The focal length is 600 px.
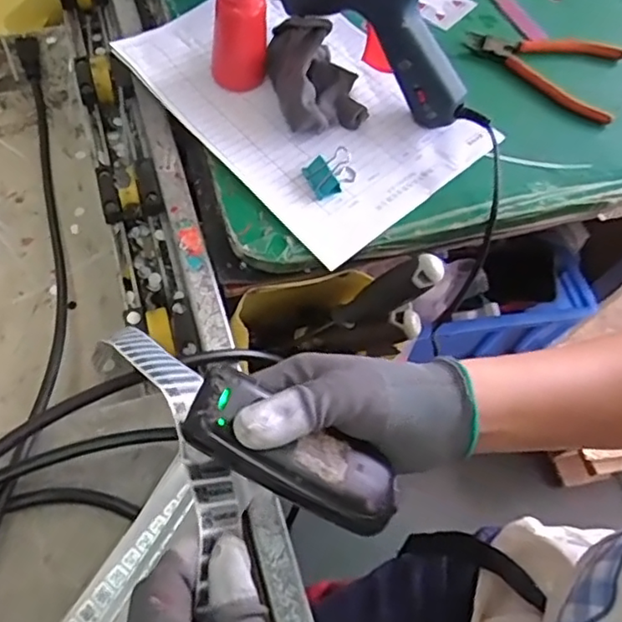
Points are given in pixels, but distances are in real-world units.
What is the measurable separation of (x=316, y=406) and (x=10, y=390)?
0.310 metres

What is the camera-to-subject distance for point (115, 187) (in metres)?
0.507

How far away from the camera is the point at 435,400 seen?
1.079ft

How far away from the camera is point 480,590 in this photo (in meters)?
0.470

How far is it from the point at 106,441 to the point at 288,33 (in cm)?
37.1

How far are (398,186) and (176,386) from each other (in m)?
0.265

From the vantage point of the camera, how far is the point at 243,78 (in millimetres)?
526

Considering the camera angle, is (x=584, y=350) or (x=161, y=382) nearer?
(x=161, y=382)

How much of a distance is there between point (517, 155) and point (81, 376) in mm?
412

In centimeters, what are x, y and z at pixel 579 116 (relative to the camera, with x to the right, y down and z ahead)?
(23.9, -17.5, 55.9)

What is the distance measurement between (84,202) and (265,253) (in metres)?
0.223

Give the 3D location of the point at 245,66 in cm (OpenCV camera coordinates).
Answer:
(-5.7, -21.5, 51.5)

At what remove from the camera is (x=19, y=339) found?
0.505 meters

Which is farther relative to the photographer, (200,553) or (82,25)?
(82,25)

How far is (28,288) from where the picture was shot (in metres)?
0.527

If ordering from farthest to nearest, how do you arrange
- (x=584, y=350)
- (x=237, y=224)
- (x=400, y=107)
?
(x=400, y=107), (x=237, y=224), (x=584, y=350)

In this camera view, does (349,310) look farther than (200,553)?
Yes

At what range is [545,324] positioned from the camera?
84.0 cm

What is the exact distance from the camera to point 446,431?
33.2cm

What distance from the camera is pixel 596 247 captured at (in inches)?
35.34

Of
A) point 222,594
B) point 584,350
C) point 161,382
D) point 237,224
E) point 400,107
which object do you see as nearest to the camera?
point 222,594

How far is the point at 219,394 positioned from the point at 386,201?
258 millimetres

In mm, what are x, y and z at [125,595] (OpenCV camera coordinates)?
(-109, 166, 357)
